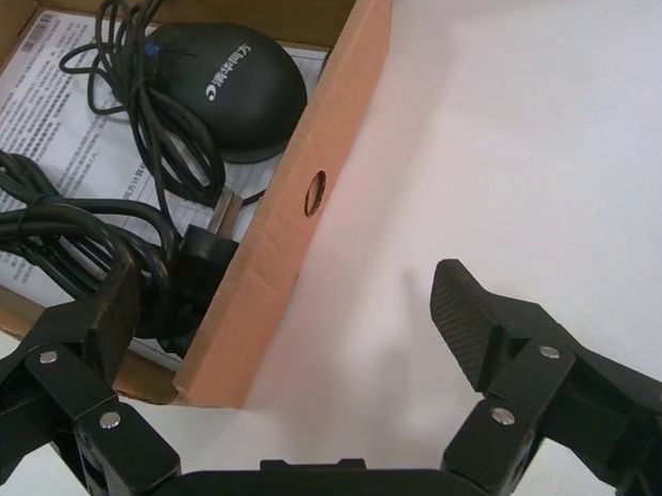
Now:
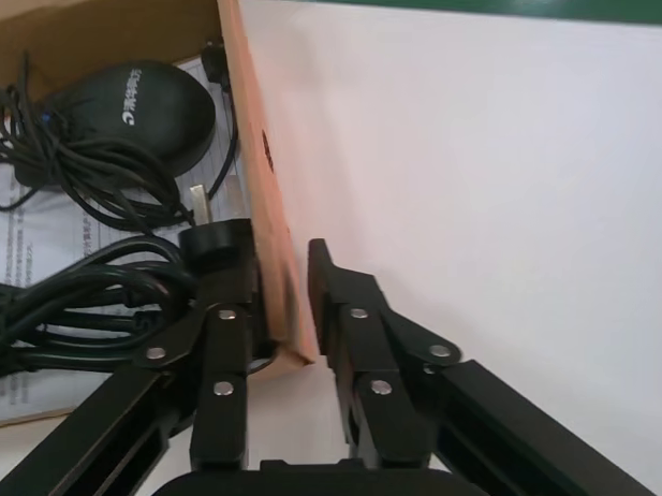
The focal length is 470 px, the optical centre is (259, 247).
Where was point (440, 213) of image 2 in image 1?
[534, 195]
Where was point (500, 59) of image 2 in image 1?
[601, 32]
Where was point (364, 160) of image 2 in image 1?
[448, 139]
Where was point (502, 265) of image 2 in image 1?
[606, 252]
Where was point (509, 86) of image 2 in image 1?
[611, 60]
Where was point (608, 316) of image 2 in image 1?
out of view
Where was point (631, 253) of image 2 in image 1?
out of view
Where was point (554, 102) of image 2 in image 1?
out of view
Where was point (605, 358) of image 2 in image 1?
out of view
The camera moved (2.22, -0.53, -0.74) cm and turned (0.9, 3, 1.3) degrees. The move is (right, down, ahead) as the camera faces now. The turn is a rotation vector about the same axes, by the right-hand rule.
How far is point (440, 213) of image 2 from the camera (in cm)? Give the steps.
Match in image 1: (534, 195)
Lens distortion: small
Corrected for the turn = (534, 195) rotated by (-0.9, -3, -1.3) degrees = (500, 198)
Shift in x = 500 - 440 = 60 px
Pixels from centre = 500 - 259 = 241 px
Depth = (focal length * move right - pixels from centre * move ahead) / shift = (470 * 2.22 - 241 * (-0.74)) / 60 = (1043.4 - (-178.34)) / 60 = 1221.74 / 60 = 20.4 cm
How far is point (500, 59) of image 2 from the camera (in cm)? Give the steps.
Match in image 1: (601, 32)
Lens distortion: small
Corrected for the turn = (601, 32) rotated by (-0.9, -3, -1.3) degrees = (558, 41)
Shift in x = 558 - 500 = 58 px
Pixels from centre = 558 - 259 = 299 px
Depth = (focal length * move right - pixels from centre * move ahead) / shift = (470 * 2.22 - 299 * (-0.74)) / 58 = (1043.4 - (-221.26)) / 58 = 1264.66 / 58 = 21.8 cm
